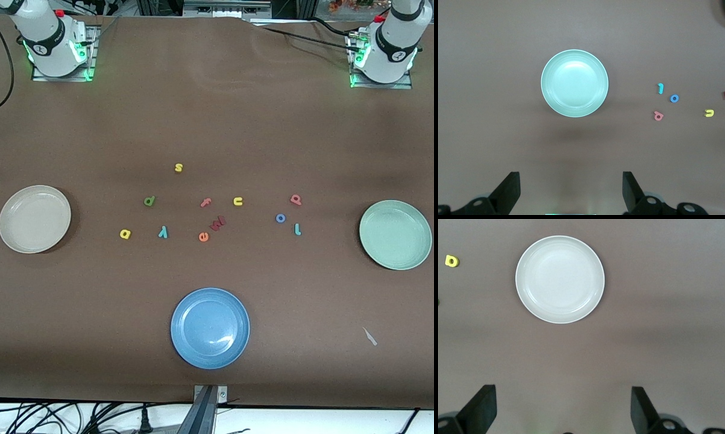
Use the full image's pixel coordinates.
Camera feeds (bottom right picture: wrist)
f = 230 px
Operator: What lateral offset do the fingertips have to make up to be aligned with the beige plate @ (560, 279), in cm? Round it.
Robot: Left 3 cm.
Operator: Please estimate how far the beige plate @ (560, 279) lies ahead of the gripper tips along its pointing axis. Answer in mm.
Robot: 381 mm.
